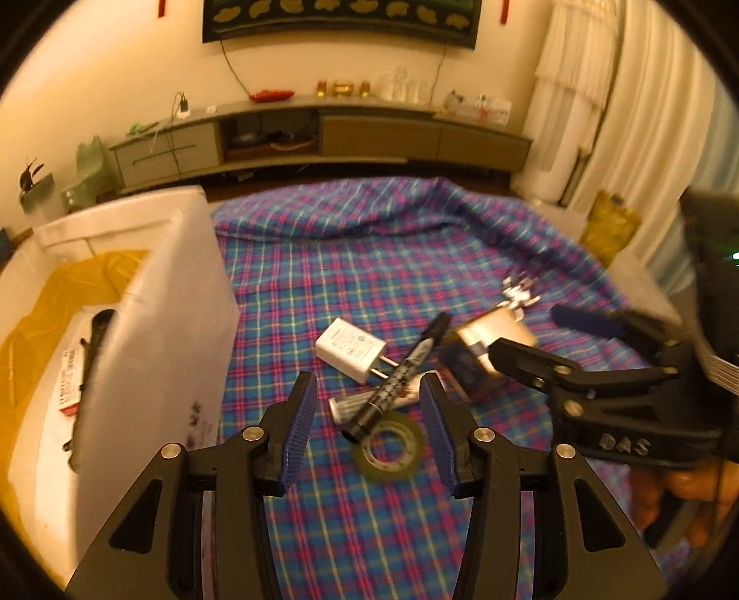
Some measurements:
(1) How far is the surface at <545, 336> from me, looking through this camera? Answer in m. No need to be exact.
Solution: About 0.24 m
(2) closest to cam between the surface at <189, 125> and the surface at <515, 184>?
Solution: The surface at <189, 125>
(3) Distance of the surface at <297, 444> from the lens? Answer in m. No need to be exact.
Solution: About 0.08 m
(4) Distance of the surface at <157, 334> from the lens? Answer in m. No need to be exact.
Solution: About 0.10 m
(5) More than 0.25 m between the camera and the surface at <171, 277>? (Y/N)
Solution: N
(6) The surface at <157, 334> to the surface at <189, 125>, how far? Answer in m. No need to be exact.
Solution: About 1.34 m
